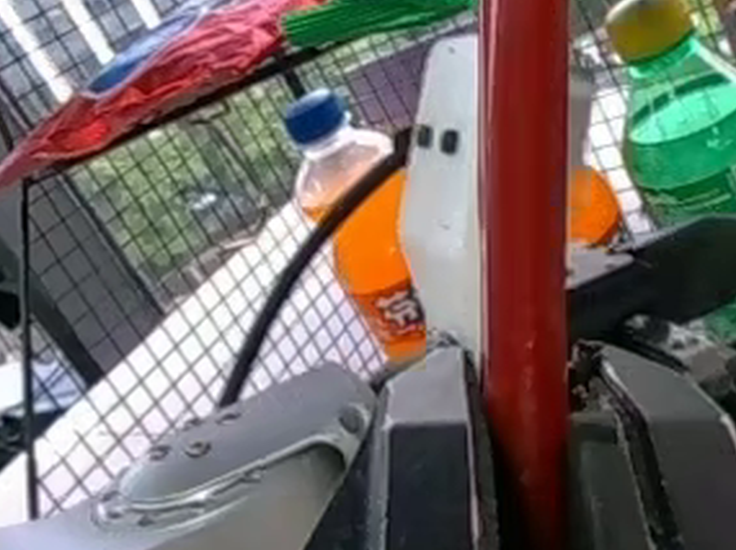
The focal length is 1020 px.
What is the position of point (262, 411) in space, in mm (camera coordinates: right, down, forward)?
(-24, 31, 232)

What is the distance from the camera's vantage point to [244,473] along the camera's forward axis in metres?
0.211

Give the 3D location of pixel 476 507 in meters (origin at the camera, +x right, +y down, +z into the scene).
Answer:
(0.007, 0.016, 0.068)

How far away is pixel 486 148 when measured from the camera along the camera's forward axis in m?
0.080

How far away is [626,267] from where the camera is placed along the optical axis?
0.741 feet

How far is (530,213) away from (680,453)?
0.021 metres

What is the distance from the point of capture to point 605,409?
0.266ft

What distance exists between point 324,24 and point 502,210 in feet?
0.696

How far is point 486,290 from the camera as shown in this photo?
81 mm

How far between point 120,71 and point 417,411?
29.9 centimetres

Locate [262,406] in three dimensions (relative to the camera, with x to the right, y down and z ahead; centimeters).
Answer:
(-2.4, 3.0, 23.4)

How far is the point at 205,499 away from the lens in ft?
0.683

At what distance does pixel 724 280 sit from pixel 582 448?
181 millimetres

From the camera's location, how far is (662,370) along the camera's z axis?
0.087 m

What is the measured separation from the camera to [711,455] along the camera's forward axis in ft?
0.238

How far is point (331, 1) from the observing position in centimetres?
28.0

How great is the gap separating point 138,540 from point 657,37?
0.817 feet
